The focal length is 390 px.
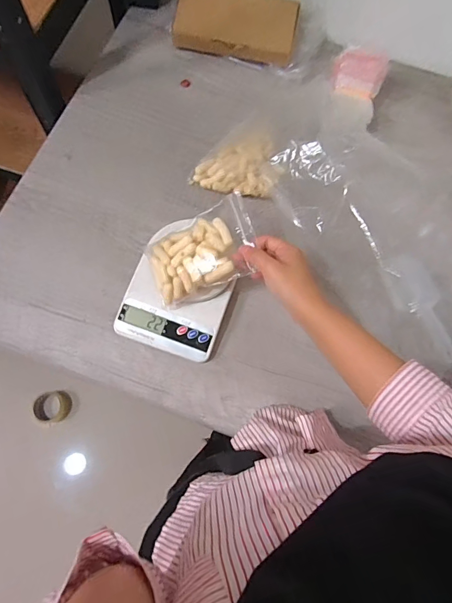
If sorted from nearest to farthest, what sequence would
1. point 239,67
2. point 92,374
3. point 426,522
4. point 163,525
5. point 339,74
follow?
1. point 426,522
2. point 163,525
3. point 92,374
4. point 339,74
5. point 239,67

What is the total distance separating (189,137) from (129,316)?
311 millimetres

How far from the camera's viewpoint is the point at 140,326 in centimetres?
49.4

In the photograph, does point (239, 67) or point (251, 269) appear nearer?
point (251, 269)

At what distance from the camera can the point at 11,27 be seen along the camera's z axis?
1.658 ft

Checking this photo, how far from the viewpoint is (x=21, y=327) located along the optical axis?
19.60 inches

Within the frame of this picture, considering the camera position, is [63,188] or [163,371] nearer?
[163,371]

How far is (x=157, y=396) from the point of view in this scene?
485 mm

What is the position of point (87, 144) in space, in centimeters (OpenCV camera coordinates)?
(-21.5, -24.3, 59.0)

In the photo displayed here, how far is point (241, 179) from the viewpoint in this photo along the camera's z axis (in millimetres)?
565

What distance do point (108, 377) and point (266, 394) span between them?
0.20 metres

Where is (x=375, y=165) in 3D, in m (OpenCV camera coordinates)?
(0.202, -0.184, 0.519)

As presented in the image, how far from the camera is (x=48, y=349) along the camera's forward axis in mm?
491

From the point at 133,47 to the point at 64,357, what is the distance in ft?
1.79

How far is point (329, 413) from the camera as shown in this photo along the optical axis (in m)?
0.49

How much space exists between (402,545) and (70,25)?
2.529ft

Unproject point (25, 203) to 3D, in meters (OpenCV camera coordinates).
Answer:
(-0.290, -0.142, 0.551)

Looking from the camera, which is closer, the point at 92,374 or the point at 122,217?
the point at 92,374

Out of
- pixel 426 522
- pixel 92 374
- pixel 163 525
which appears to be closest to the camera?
pixel 426 522

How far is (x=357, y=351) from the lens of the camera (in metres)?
0.37

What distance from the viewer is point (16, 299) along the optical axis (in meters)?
0.51

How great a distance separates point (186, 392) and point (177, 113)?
0.44 metres

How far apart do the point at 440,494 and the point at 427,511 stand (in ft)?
0.04
